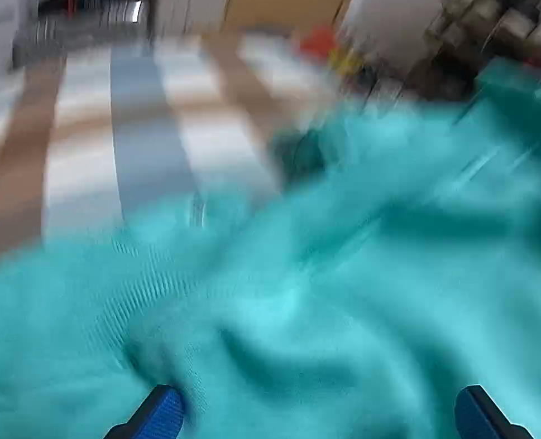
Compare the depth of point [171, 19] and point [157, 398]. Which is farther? point [171, 19]
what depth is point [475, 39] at ~97.1 centimeters
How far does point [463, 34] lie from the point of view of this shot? ~100.2 centimeters
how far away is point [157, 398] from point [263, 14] ~200.2 centimeters
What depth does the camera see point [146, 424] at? ~8.2 centimeters
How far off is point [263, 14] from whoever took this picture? ~168.4 centimeters
